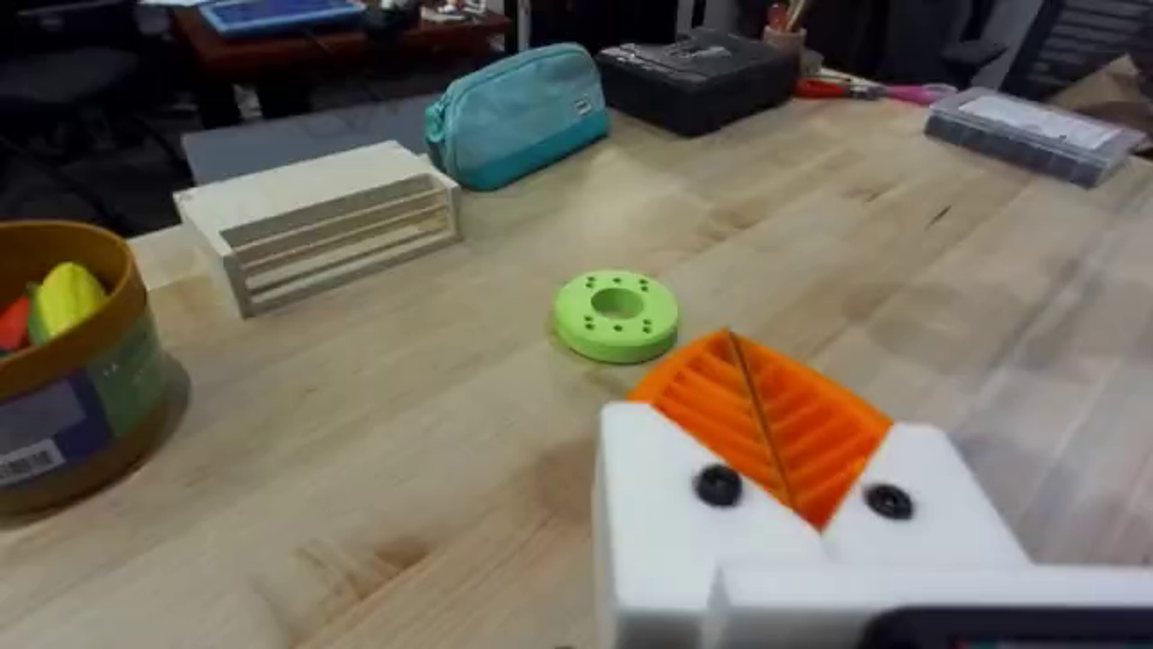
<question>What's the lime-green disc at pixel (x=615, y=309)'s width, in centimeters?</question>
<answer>~8.4 centimeters</answer>
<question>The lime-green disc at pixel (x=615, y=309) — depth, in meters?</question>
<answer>~0.479 meters</answer>
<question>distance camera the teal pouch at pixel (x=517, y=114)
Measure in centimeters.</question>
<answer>~63.9 centimeters</answer>
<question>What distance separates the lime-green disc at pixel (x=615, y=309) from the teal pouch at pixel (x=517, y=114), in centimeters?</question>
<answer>~26.6 centimeters</answer>
